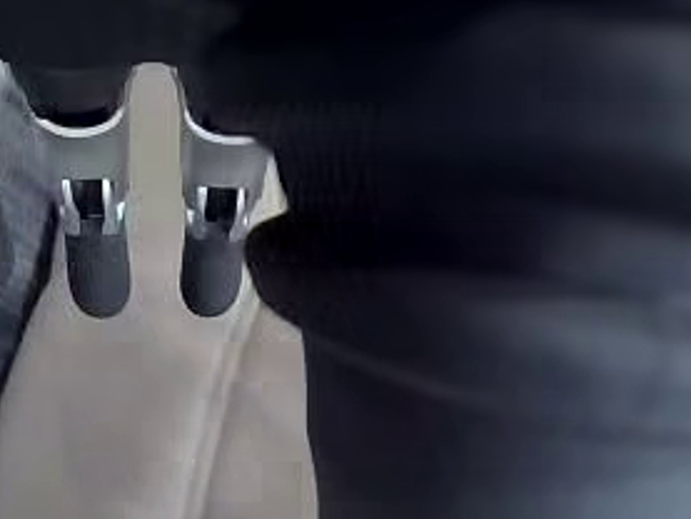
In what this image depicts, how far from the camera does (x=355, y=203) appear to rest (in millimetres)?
60

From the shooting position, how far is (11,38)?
3.13 inches

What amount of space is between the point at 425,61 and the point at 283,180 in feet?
0.06

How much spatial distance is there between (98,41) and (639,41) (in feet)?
0.16

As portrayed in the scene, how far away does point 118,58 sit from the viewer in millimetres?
77

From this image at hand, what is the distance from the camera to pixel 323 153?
6.0 centimetres

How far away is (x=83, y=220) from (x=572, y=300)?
0.15m

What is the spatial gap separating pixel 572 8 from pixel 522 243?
0.045 ft

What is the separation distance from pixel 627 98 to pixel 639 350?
16 millimetres

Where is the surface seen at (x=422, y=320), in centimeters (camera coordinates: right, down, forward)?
(0.5, 0.5, 5.6)

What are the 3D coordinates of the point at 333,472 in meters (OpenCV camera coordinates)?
(-0.001, 0.019, 0.067)

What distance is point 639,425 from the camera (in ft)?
0.18

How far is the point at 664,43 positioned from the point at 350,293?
2.5 cm

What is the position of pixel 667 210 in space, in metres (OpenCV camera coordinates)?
(0.020, -0.003, 0.052)

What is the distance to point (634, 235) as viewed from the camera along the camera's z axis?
0.05 meters

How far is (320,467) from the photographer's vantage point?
0.07 meters

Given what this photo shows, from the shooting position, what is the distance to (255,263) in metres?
0.07

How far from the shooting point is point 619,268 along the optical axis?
53 millimetres
